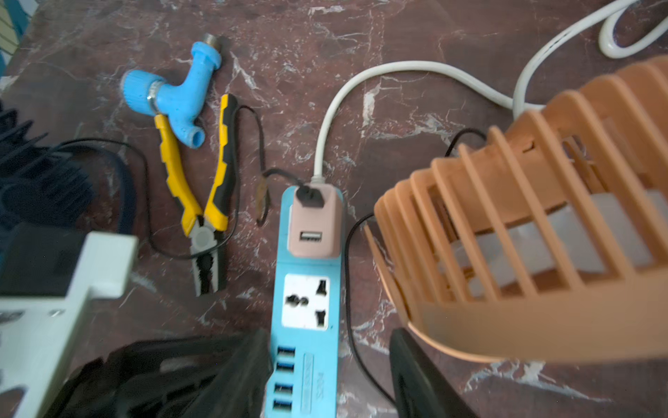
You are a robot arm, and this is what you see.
Point to the blue power strip, then give the depth in cm. Return JSON. Answer: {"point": [279, 307], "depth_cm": 17.2}
Check whether the pink adapter lies at a greater depth than the spot at pixel x=469, y=340. Return JSON. Answer: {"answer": true}
Point to the pliers. Return JSON. Answer: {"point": [203, 239]}
What depth would a depth sensor at the camera report for the spot at pixel x=250, y=357 in cm? Return JSON. Answer: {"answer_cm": 7.7}
